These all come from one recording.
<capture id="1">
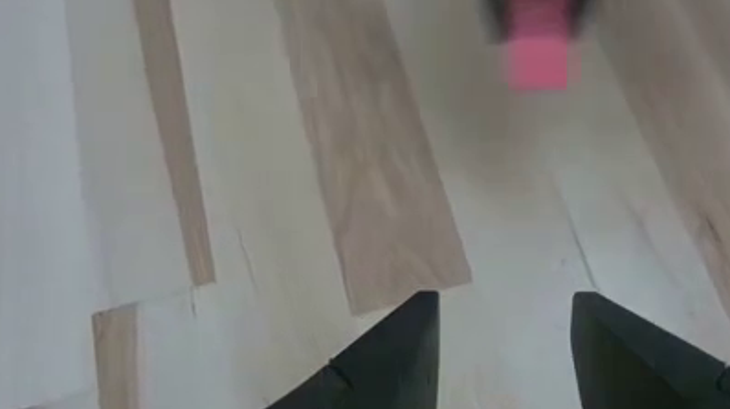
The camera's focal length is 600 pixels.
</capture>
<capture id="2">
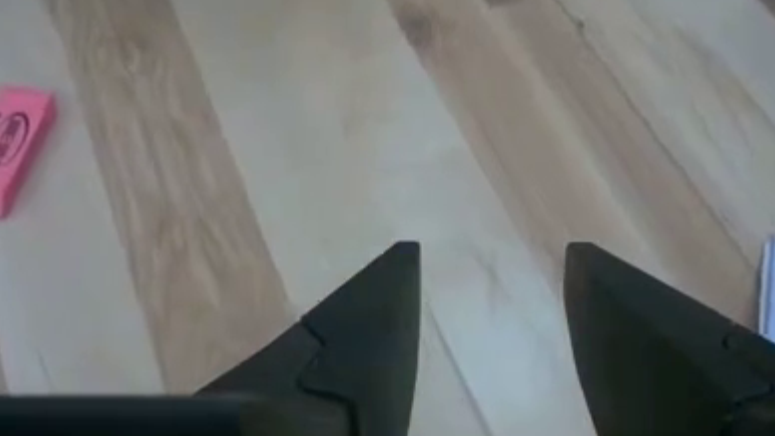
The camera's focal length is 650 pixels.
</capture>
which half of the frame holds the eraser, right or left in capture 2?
left
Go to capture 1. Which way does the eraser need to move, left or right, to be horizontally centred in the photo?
left
